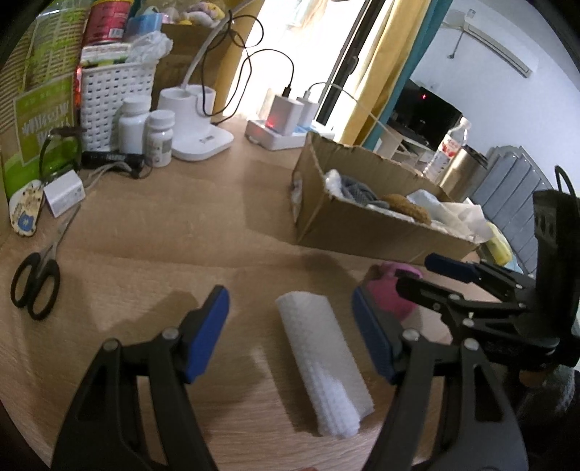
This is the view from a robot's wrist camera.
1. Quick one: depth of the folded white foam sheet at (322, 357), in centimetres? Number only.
11.5
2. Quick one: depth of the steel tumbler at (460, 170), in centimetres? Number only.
36.0
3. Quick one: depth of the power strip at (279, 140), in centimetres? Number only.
32.0
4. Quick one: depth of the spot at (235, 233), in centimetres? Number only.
19.2
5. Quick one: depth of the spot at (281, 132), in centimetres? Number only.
31.9
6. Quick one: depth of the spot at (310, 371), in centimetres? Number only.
11.0
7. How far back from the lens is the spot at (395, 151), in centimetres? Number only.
119.6
